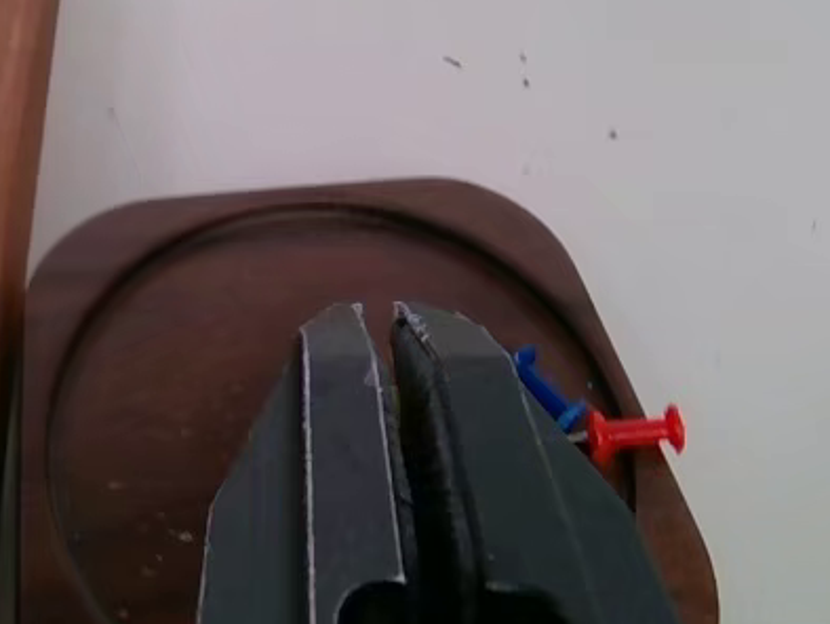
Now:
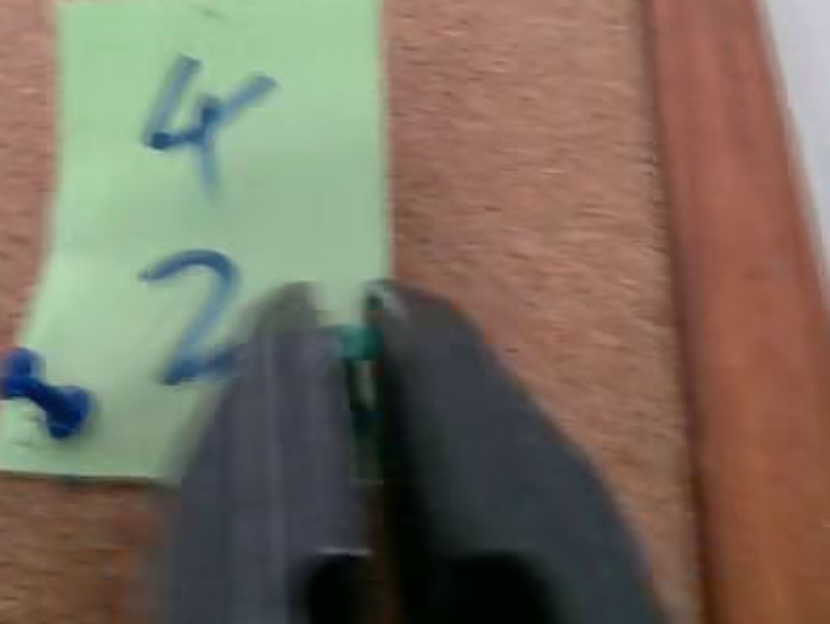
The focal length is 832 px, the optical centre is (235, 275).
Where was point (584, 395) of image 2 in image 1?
out of view
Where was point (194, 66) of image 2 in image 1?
out of view
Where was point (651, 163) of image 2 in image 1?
out of view
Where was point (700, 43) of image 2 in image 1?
out of view
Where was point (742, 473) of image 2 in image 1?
out of view
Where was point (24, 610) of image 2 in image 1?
out of view
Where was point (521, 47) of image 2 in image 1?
out of view
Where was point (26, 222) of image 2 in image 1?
out of view
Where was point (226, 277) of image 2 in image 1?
out of view
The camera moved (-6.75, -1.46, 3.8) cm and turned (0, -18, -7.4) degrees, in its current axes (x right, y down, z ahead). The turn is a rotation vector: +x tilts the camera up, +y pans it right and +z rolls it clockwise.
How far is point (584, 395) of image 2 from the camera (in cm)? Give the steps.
Same point in image 1: out of view, so can't triangulate
Depth ≈ 10.3 cm
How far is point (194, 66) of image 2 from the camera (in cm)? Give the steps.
Same point in image 1: out of view, so can't triangulate
Depth ≈ 13.3 cm
